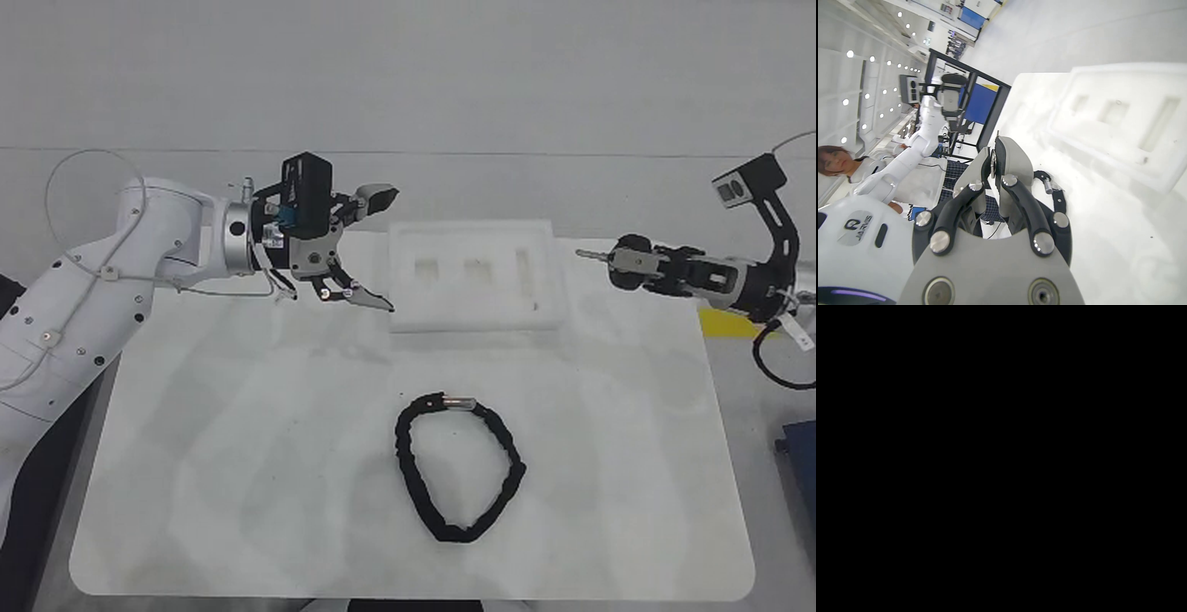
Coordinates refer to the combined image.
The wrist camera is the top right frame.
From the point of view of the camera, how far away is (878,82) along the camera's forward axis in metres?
5.31

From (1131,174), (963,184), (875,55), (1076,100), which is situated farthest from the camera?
(875,55)

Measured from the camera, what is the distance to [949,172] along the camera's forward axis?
3.359 feet

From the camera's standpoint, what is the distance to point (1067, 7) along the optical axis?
4.386 ft

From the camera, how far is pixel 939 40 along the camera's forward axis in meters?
5.47

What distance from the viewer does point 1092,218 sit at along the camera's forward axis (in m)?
0.29

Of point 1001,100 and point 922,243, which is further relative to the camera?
point 1001,100

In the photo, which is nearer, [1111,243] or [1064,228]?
[1064,228]

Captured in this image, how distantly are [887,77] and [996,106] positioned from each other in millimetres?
6538

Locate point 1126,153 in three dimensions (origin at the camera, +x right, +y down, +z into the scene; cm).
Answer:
(23.9, 1.4, 23.7)

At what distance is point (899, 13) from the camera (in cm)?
433.9

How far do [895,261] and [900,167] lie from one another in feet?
1.17

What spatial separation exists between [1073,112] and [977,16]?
5.09 metres

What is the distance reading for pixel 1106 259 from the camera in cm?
24.5

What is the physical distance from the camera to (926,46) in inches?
222.88

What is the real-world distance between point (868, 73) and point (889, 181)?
6.70 metres

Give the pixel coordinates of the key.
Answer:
(993, 162)

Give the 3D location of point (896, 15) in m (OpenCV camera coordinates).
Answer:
(-3.373, -4.361, 4.258)
